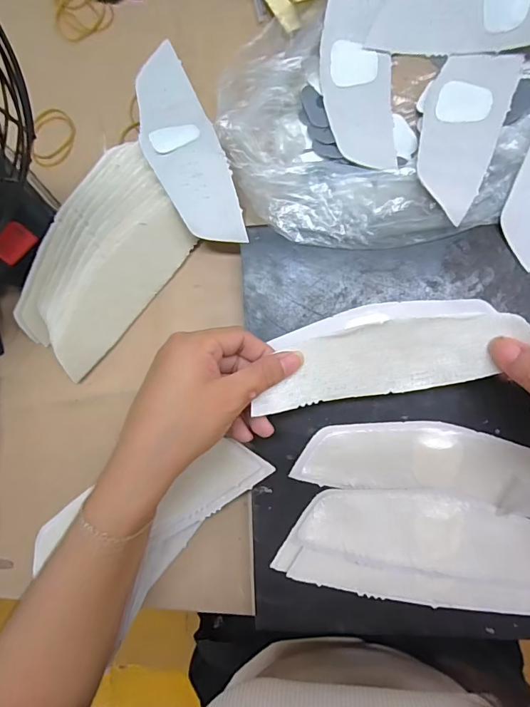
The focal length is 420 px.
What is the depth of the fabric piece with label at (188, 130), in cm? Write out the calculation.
Edges: (152, 53), (248, 242)
Actual size ≈ 17.1 cm
Size in pixels = √((248 - 152)² + (242 - 53)²) = 212 px
Depth = focal length × actual size / size in pixels = 420 × 17.1 / 212 = 33.9 cm
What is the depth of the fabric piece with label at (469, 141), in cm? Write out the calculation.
Edges: (516, 54), (454, 226)
Actual size ≈ 13.5 cm
Size in pixels = √((516 - 454)² + (226 - 54)²) = 183 px
Depth = focal length × actual size / size in pixels = 420 × 13.5 / 183 = 31.0 cm
